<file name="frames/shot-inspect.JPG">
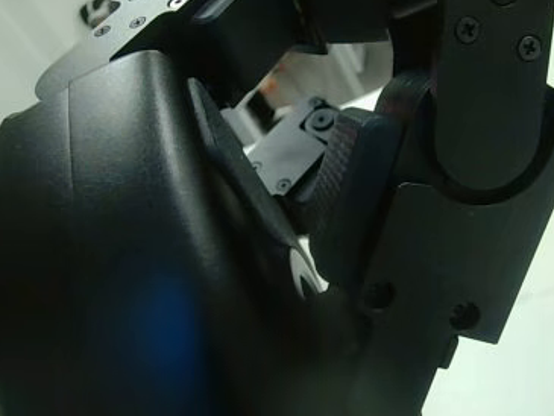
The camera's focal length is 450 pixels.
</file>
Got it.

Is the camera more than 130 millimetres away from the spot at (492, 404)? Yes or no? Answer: Yes
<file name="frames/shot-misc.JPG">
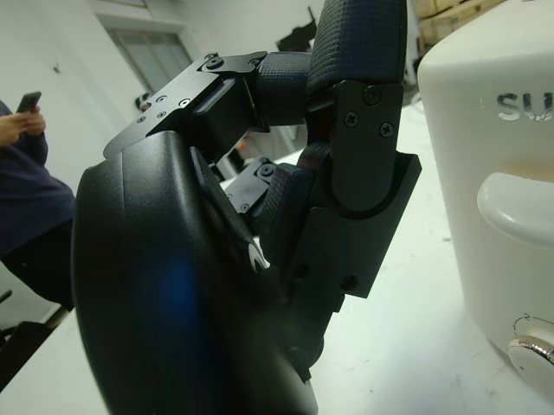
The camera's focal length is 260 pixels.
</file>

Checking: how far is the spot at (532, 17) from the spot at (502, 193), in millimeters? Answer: Approx. 58 millimetres
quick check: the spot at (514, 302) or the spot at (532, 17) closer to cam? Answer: The spot at (532, 17)
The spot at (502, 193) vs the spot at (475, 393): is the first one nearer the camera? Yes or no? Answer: Yes
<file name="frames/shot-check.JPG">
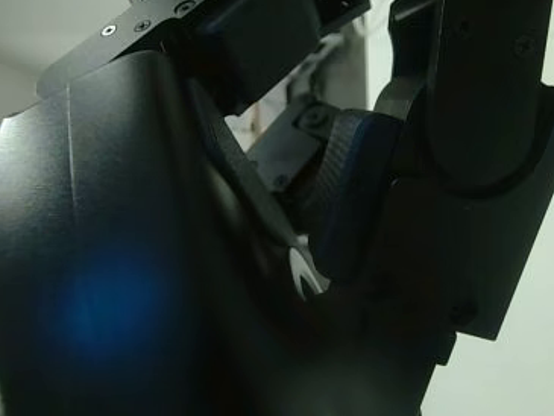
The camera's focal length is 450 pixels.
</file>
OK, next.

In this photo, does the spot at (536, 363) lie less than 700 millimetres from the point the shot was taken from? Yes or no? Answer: Yes
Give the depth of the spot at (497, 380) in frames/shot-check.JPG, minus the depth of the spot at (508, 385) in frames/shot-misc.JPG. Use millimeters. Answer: 220 millimetres
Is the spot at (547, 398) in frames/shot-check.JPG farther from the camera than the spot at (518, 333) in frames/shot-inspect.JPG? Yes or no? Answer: Yes
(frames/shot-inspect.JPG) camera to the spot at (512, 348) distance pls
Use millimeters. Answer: Approx. 212 millimetres
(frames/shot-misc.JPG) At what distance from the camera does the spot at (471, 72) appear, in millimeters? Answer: Approx. 79 millimetres
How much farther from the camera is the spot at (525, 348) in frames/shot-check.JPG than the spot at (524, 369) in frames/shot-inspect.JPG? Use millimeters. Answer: 112 millimetres
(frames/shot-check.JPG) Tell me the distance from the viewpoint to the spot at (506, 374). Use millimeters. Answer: Approx. 340 millimetres
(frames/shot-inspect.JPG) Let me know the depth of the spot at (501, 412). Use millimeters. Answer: Approx. 194 millimetres
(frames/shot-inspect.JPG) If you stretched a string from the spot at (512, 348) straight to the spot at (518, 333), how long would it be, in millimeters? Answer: Approx. 9 millimetres
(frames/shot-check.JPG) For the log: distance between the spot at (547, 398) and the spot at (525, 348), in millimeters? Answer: Approx. 33 millimetres
